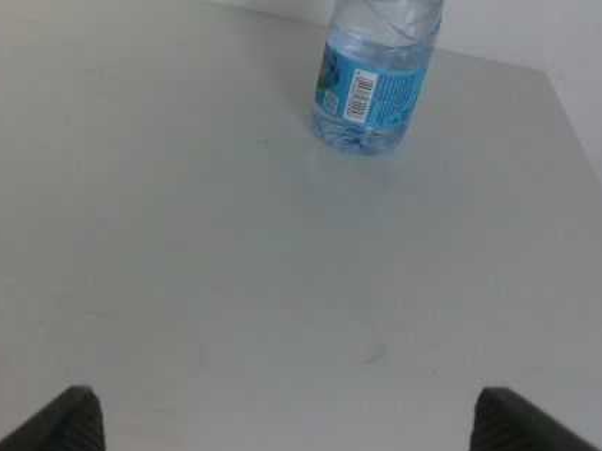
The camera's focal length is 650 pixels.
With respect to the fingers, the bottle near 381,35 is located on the right.
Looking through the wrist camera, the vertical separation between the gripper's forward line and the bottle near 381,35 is 6 cm up.
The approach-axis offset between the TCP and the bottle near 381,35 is 30 cm.
